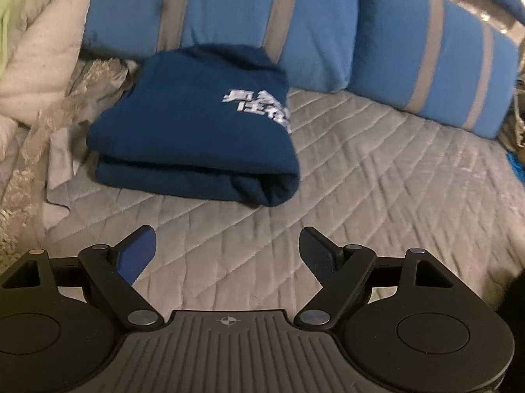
how far between the striped pillow at pixel 427,58 and the dark blue garment at pixel 173,138
I need it in meters.
Roughly 0.628 metres.
Could a parallel gripper set to 0.1 metres close around the dark blue garment at pixel 173,138? True or false?
False.
For this image, determine the depth of the dark blue garment at pixel 173,138. I need it in meters.
Its depth is about 0.308 metres.
